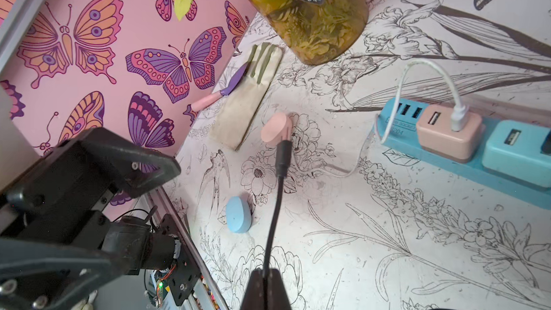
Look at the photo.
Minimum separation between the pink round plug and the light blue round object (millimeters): 98mm
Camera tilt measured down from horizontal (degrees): 46 degrees
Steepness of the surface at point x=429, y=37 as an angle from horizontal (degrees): 0 degrees
